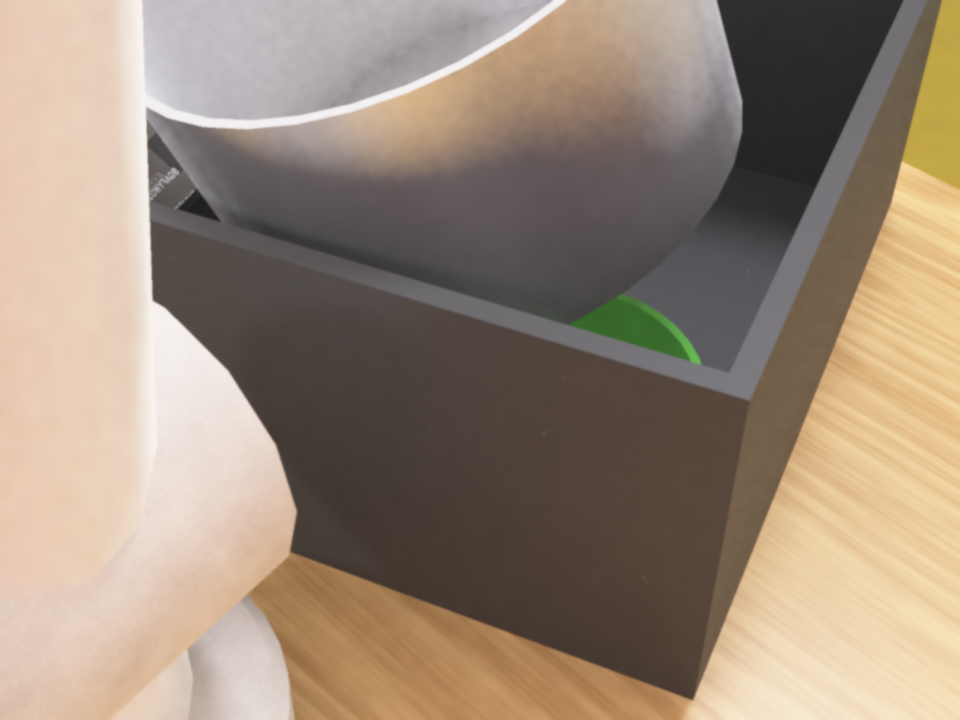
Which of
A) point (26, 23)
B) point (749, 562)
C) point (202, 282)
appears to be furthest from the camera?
point (749, 562)

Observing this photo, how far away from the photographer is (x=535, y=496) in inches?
15.09

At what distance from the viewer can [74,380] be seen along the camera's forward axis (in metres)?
0.245

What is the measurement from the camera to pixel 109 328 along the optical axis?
9.71 inches

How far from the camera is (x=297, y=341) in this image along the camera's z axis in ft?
1.259

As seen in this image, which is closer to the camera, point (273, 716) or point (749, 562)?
point (273, 716)

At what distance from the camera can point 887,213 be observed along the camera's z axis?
1.903 feet

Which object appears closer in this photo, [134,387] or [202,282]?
[134,387]

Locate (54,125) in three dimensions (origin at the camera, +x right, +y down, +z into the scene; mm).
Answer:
(-60, -33, 204)

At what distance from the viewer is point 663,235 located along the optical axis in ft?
1.348

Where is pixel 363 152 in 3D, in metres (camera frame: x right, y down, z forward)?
(-0.029, -0.052, 0.360)

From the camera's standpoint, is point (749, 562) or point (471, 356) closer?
point (471, 356)

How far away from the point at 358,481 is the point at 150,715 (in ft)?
0.317

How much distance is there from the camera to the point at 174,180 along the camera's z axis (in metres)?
0.516

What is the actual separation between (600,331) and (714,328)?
52mm

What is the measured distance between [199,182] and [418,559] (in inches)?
4.95

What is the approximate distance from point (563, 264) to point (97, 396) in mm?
172

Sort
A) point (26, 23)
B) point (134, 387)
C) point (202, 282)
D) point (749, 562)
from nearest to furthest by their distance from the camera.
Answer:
point (26, 23)
point (134, 387)
point (202, 282)
point (749, 562)

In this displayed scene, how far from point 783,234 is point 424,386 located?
0.785 feet

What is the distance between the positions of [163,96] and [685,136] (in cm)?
15.7

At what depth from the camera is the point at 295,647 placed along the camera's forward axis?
0.424 meters

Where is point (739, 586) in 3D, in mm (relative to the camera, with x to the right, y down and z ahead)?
(79, 69, 442)

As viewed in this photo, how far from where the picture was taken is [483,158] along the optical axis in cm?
36.6
